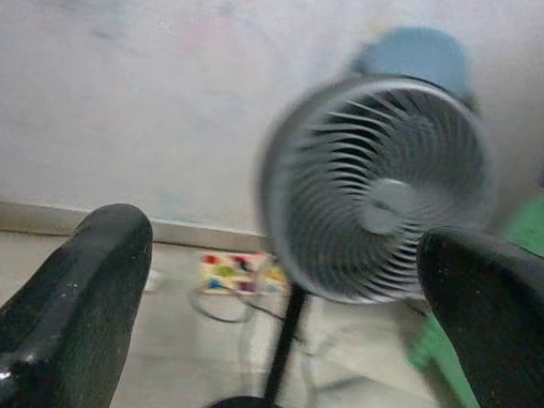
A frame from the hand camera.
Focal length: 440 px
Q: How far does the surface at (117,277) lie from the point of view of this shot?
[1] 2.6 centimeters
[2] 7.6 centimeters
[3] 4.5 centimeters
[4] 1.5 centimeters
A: [2] 7.6 centimeters
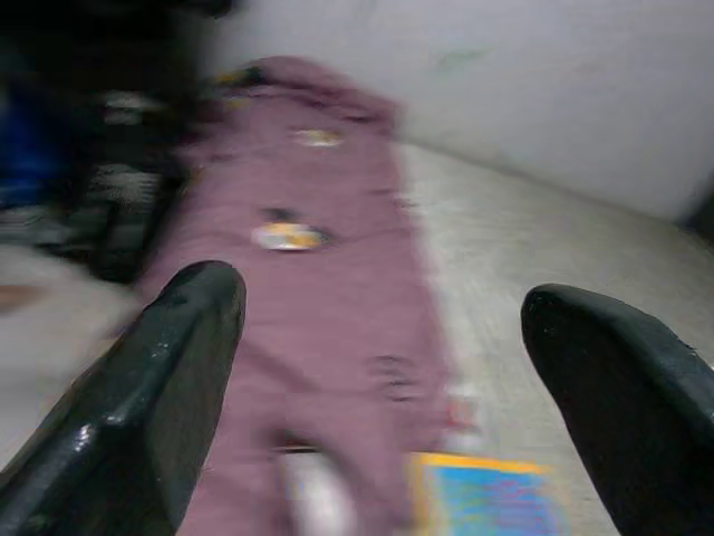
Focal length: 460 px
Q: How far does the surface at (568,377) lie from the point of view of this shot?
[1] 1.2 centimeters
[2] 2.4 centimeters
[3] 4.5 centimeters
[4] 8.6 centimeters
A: [4] 8.6 centimeters
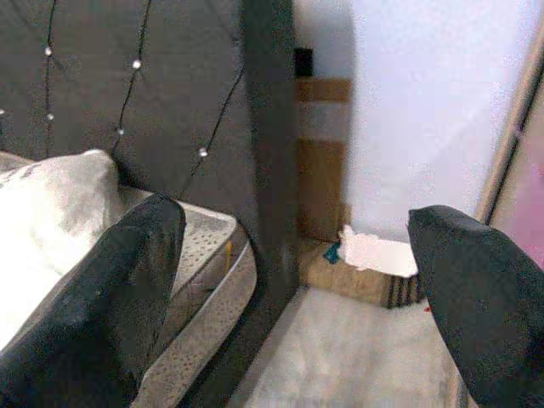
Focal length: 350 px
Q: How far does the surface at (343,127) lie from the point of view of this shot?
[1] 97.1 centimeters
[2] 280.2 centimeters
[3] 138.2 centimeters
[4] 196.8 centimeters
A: [1] 97.1 centimeters
